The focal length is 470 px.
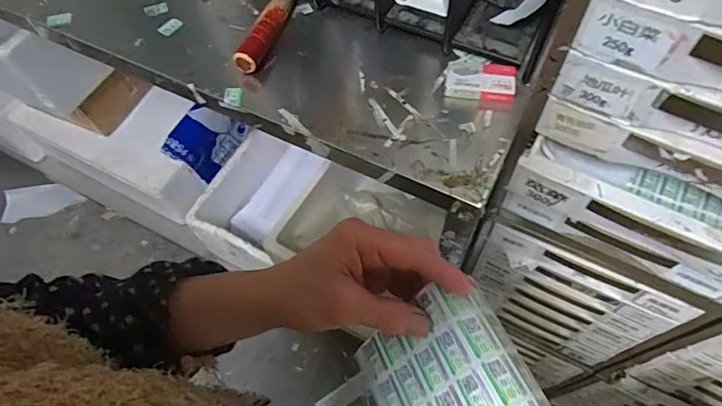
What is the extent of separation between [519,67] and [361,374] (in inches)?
39.68

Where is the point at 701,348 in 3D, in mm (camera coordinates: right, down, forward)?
(459, 197, 608)

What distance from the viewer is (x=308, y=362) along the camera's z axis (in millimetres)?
1290

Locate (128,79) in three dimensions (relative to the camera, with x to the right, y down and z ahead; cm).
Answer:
(-61.8, -32.9, 129.2)

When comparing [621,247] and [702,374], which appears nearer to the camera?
[621,247]

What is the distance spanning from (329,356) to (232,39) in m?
0.96

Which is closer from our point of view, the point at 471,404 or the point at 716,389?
the point at 471,404

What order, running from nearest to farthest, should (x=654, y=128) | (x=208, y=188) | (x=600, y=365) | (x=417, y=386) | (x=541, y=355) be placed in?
(x=417, y=386) → (x=654, y=128) → (x=600, y=365) → (x=541, y=355) → (x=208, y=188)

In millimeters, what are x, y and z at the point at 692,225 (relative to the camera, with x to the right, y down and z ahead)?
(293, 20, 400)

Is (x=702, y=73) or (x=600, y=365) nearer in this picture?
(x=702, y=73)

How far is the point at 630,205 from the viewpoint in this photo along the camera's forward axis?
414mm

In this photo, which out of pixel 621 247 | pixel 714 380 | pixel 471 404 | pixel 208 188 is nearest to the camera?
pixel 471 404

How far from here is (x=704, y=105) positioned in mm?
333

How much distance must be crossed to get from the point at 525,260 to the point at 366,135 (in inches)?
12.61

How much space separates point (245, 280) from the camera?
13.09 inches

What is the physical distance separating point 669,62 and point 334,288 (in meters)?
0.28

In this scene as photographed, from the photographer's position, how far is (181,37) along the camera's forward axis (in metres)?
0.56

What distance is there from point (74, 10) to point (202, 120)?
664mm

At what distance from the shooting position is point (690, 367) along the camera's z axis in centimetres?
67.0

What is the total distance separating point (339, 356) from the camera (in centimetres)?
128.7

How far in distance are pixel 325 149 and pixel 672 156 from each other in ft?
1.02

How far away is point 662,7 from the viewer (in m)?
0.30

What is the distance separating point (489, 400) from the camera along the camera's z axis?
0.854 ft
